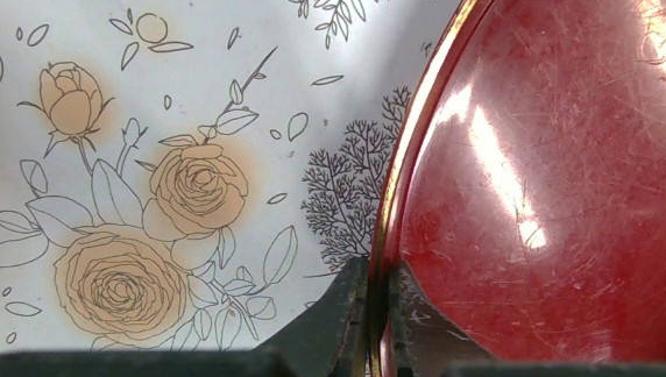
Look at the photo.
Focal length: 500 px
[INFO] the spot at pixel (135, 278) distance to camera (inches): 6.2
[INFO] est. distance the plate @ (610, 156) to the spot at pixel (344, 108) (inches): 3.1
[INFO] larger camera distance the spot at pixel (369, 190) or the spot at pixel (320, 327): spot at pixel (369, 190)
[INFO] the spot at pixel (474, 6) or the spot at pixel (344, 108) in front: spot at pixel (474, 6)
[INFO] lens-to-plate @ (610, 156) distance (inches): 5.4
[INFO] depth at the spot at pixel (341, 172) (inches): 5.8
[INFO] measured depth of the spot at pixel (119, 43) (inches): 5.4
